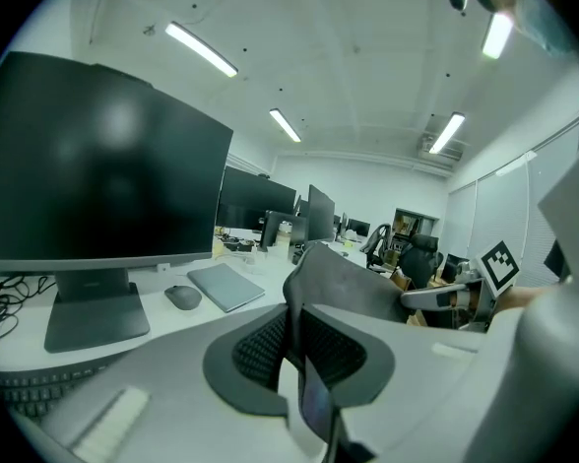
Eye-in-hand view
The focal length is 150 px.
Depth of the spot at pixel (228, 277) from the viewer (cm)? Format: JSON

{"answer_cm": 46.2}

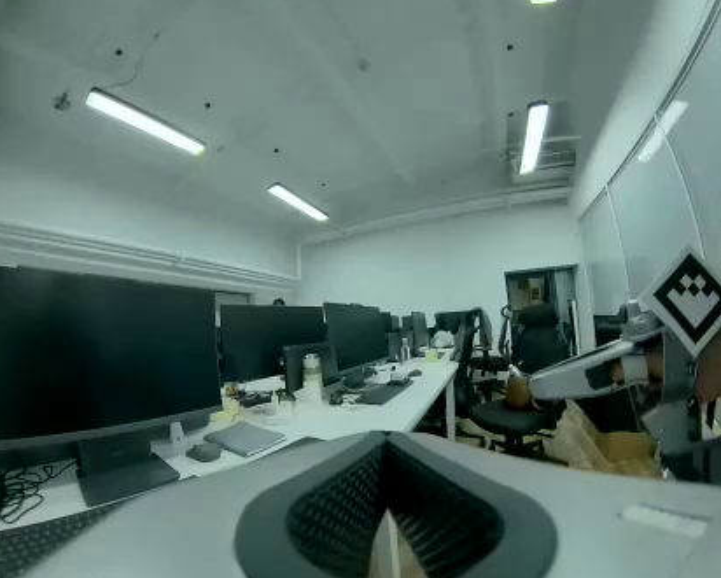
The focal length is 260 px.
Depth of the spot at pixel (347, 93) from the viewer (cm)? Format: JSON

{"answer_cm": 254.9}

